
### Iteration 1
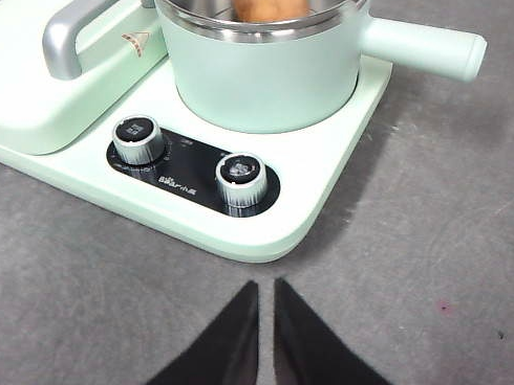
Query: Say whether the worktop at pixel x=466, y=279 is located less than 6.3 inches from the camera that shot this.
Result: Nope.

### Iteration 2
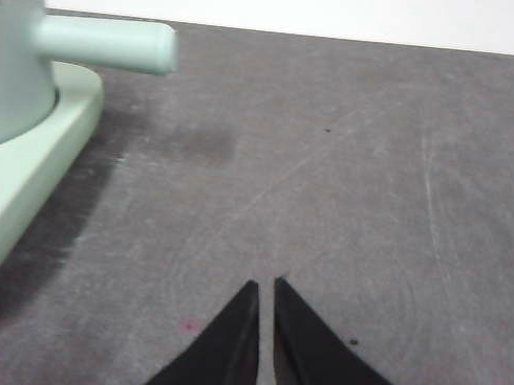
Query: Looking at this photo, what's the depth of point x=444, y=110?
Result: 20 inches.
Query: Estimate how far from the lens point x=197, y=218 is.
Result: 13 inches.
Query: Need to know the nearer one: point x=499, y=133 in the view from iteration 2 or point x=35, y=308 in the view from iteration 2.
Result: Point x=35, y=308 in the view from iteration 2.
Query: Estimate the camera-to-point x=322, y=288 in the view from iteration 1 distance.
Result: 13 inches.
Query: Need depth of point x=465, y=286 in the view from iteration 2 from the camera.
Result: 12 inches.
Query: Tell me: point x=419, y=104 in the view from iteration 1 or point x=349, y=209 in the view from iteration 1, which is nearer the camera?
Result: Point x=349, y=209 in the view from iteration 1.
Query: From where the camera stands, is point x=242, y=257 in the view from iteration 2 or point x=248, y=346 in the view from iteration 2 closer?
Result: Point x=248, y=346 in the view from iteration 2.
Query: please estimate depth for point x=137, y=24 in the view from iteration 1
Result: 16 inches.
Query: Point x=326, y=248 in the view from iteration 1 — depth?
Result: 14 inches.
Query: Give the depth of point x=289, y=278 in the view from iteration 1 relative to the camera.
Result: 13 inches.
